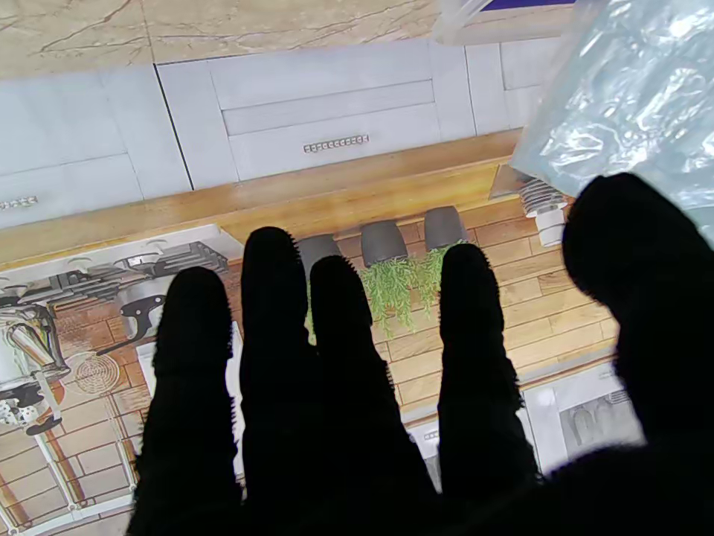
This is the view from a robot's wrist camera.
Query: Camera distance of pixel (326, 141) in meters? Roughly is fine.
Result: 0.48 meters
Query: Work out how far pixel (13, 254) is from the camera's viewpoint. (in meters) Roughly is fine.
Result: 0.42 meters
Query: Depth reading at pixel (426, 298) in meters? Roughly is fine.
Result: 0.52 meters
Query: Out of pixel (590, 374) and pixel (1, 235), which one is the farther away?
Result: Pixel (590, 374)
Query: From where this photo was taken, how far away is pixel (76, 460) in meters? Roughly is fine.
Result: 0.46 meters
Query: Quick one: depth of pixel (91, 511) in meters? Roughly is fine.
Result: 0.47 meters
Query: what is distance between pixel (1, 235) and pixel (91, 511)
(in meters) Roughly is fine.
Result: 0.32 meters
